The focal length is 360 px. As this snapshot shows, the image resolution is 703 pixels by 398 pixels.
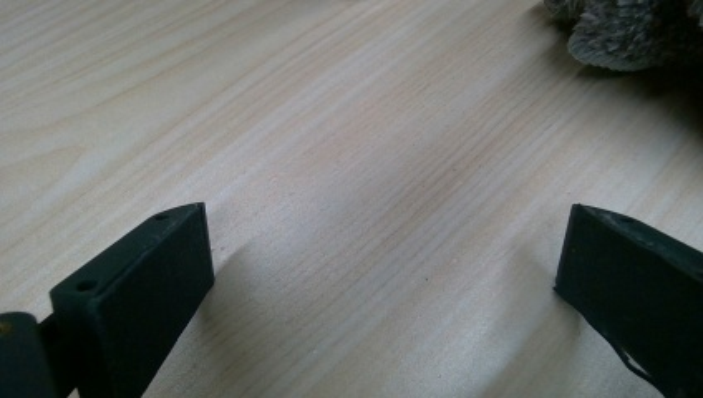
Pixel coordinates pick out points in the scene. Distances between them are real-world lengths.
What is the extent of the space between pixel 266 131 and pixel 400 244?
2.29 inches

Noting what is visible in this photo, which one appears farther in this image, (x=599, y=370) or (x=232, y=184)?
(x=232, y=184)

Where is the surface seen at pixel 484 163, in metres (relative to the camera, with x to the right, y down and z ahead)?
(0.042, -0.011, 0.115)

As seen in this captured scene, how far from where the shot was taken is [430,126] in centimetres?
12.1

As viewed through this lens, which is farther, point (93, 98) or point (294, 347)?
point (93, 98)

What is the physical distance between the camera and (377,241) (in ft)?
0.34

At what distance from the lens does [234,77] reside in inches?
5.17

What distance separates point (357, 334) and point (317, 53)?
0.10 meters

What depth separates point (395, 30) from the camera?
5.56 inches

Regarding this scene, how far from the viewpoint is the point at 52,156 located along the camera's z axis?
117 millimetres

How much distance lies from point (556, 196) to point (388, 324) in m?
0.06

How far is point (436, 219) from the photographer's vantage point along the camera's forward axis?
0.349 feet

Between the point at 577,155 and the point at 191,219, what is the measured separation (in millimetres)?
116

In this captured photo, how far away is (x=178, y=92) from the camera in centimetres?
12.8

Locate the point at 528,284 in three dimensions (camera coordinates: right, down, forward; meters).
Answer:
(0.048, 0.023, 0.098)

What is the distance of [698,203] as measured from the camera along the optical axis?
108 millimetres

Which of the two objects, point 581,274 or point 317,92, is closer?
point 581,274
